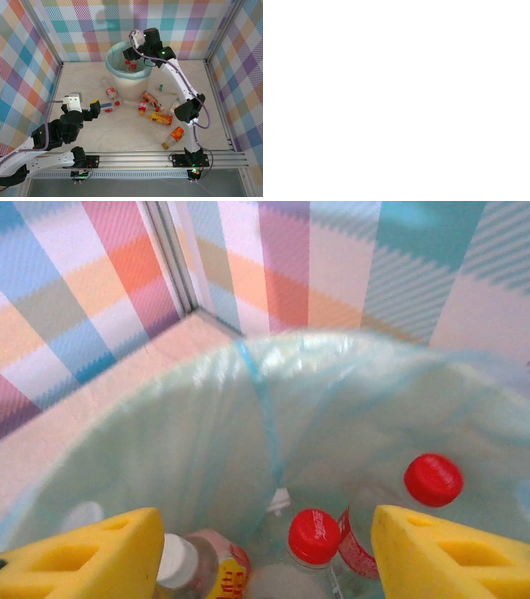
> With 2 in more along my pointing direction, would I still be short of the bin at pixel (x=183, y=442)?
Yes
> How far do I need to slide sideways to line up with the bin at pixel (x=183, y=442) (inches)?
2.1 in left
